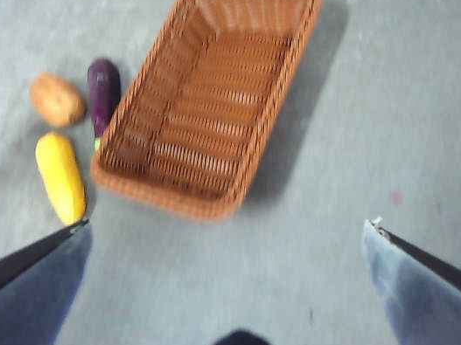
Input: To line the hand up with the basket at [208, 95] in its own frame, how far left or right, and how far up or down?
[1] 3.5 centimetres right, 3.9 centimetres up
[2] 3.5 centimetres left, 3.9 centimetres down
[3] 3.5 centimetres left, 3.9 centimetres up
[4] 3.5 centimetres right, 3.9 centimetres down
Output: 2
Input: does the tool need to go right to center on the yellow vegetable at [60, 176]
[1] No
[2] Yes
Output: 1
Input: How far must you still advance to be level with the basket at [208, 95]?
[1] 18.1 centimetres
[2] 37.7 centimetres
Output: 2
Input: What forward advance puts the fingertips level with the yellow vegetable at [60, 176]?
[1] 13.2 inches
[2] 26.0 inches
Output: 1
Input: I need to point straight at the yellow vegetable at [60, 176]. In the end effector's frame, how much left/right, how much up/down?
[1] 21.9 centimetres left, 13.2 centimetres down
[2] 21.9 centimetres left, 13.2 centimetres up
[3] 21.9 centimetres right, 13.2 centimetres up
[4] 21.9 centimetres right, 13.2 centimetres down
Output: 1
